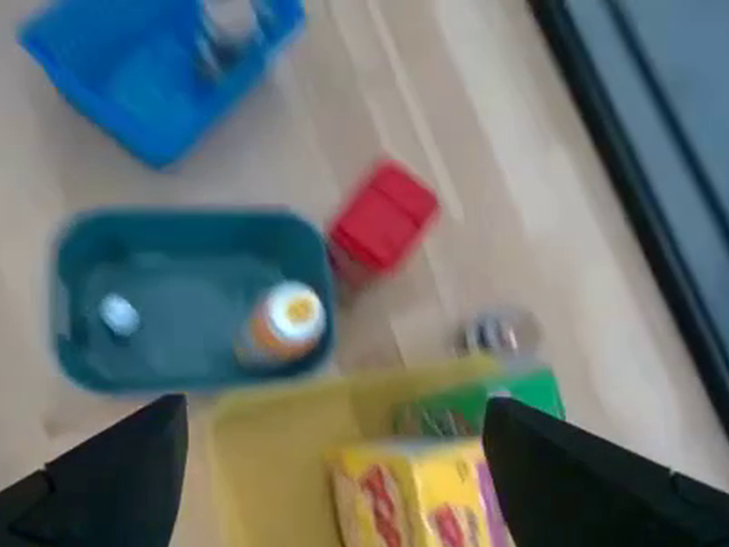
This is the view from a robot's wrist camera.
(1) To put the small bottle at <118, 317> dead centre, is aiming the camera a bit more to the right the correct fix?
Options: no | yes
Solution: no
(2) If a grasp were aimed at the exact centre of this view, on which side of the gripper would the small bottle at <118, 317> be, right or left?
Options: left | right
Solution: left
